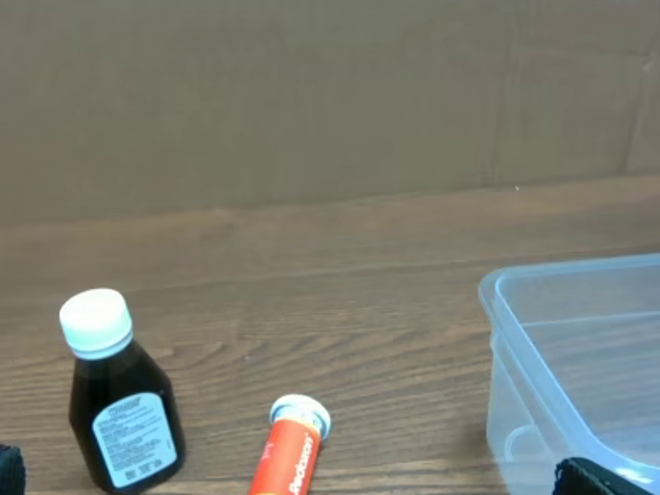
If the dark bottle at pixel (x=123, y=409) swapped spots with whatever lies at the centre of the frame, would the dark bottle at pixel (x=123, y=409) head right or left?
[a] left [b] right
b
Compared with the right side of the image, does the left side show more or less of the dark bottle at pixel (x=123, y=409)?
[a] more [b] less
a
